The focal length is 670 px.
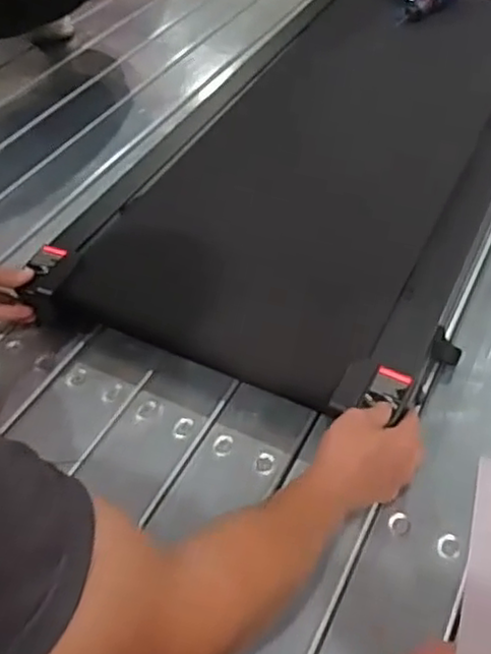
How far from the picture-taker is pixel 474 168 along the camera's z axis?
862mm

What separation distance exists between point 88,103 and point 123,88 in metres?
0.08

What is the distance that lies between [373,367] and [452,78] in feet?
2.32

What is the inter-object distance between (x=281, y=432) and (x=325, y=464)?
173 mm

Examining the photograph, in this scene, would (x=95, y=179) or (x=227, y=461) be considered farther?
(x=95, y=179)

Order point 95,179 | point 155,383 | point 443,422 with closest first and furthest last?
point 443,422
point 155,383
point 95,179

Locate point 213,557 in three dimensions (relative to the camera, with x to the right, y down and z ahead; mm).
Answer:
(-15, 127, 410)

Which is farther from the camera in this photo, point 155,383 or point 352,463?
point 155,383

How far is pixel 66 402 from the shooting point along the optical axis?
81.3 centimetres

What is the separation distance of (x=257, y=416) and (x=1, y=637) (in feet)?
1.67

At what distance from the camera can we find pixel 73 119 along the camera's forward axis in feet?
4.29

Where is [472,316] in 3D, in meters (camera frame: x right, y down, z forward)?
(0.286, -0.013, 0.822)

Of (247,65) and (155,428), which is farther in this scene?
(247,65)

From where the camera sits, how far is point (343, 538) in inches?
26.47

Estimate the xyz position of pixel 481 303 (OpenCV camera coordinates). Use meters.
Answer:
(0.302, -0.030, 0.832)

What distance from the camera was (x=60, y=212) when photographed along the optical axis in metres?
1.05

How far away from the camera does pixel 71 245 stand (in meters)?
0.91

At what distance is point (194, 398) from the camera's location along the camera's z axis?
2.644 feet

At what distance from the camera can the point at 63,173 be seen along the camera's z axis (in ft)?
3.81

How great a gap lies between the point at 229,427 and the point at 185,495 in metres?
0.09

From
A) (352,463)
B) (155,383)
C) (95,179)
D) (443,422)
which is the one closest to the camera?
(352,463)

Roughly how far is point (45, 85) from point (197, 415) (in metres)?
0.94

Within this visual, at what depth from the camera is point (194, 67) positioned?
1.36 meters
